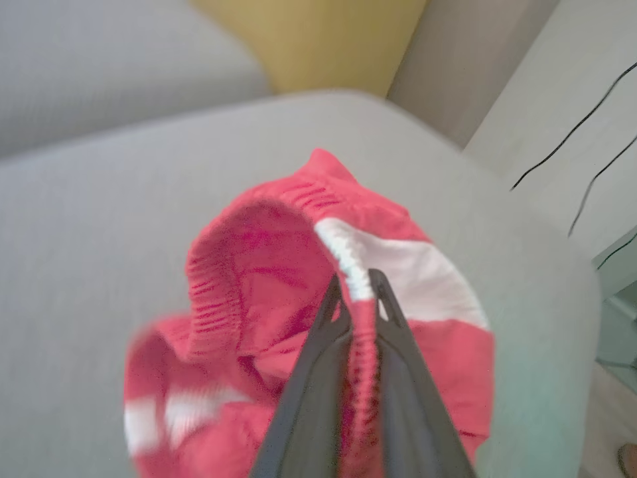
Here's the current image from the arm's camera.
Operator: Please report the distance between the lens and the spot at pixel [472, 17].
[A] 0.60 metres
[B] 1.28 metres
Robot: A
Operator: Need the closer of the spot at pixel [38, 445] and the spot at pixel [589, 95] to the camera.
[A] the spot at pixel [589, 95]
[B] the spot at pixel [38, 445]
Robot: B
Operator: Depth to the spot at pixel [307, 99], please.
[A] 0.99 metres
[B] 0.50 metres
[C] 0.25 metres
[D] 1.94 metres
Robot: B
Operator: How far from the camera would you say the spot at pixel [593, 88] is?
[A] 0.68 metres
[B] 0.41 metres
[C] 0.15 metres
[D] 0.24 metres
Robot: A
Operator: closer one? the spot at pixel [90, 410] / the spot at pixel [42, 107]
[A] the spot at pixel [42, 107]
[B] the spot at pixel [90, 410]
Robot: B
Operator: Please compute the straight-line distance between the spot at pixel [593, 88] and the spot at pixel [307, 99].
[A] 0.69 metres
[B] 1.50 metres
Robot: A
